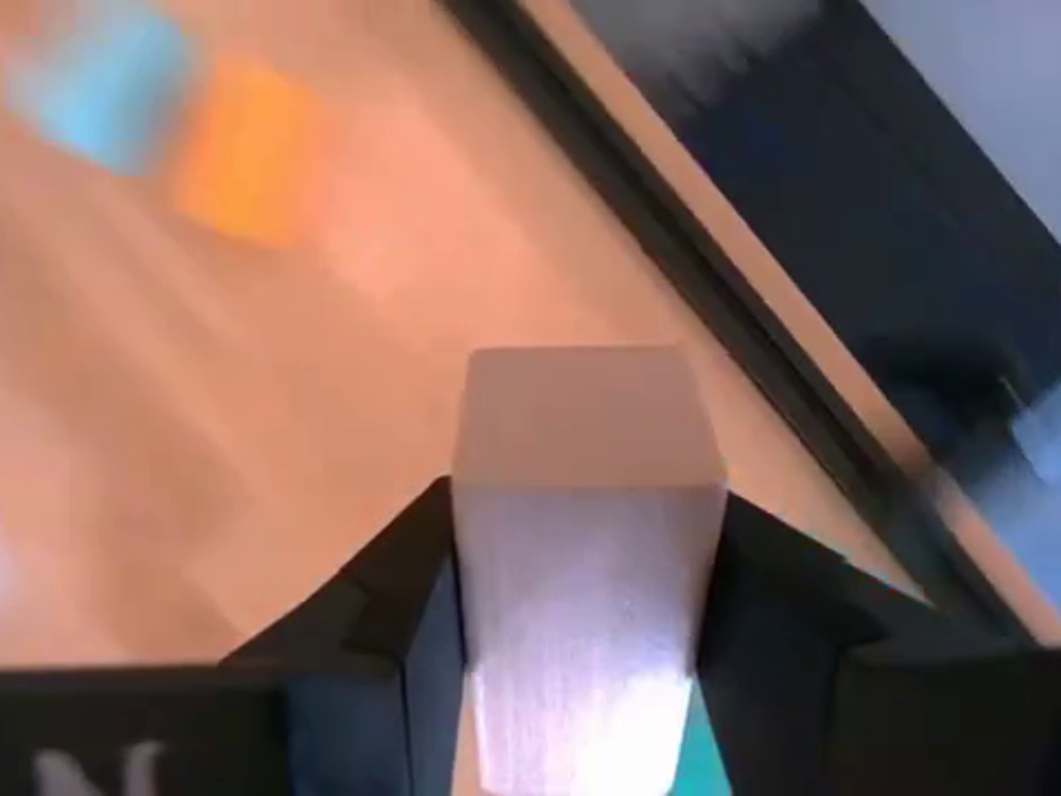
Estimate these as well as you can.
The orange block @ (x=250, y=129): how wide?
Somewhere near 5.6 centimeters.
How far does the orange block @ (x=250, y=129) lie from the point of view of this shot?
The camera is 27.6 centimeters from the orange block @ (x=250, y=129).
